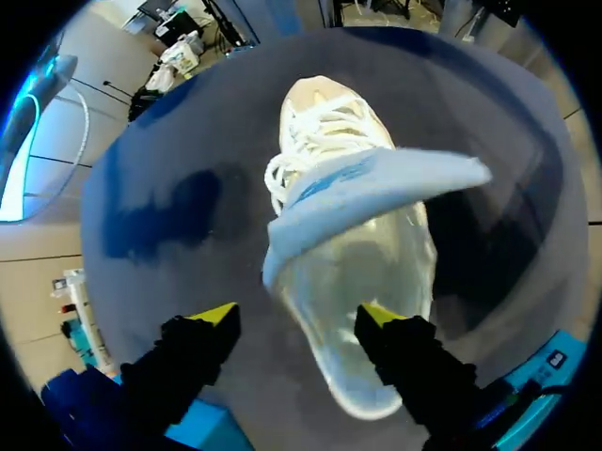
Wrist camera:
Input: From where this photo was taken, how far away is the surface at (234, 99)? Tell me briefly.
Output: Measured from the camera, the surface at (234, 99) is 22.6 cm away.
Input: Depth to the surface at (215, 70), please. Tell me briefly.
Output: The distance from the camera to the surface at (215, 70) is 23.8 cm.
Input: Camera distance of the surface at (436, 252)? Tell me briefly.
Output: Relative to the camera, the surface at (436, 252) sits at a depth of 17.3 cm.
